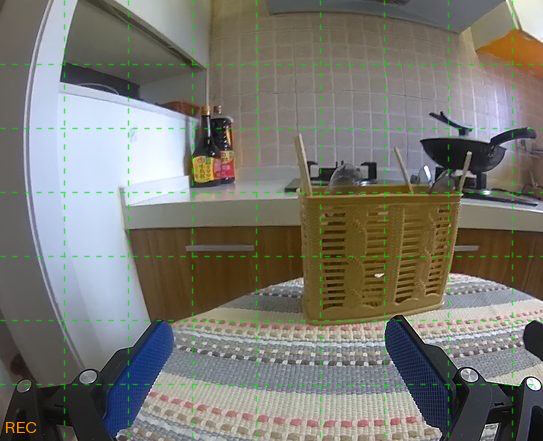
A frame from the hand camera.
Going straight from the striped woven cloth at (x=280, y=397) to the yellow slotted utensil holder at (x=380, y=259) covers 0.17 meters.
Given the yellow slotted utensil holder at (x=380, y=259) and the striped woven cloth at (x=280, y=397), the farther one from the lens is the yellow slotted utensil holder.
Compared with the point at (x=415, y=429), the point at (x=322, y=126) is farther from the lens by 0.86 meters.
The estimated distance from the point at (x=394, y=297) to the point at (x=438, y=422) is 0.23 meters.
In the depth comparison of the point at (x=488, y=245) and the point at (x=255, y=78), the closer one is the point at (x=488, y=245).
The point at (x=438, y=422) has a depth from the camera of 0.05 meters.
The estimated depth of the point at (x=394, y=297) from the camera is 0.27 meters.
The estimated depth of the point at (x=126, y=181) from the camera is 0.53 meters.
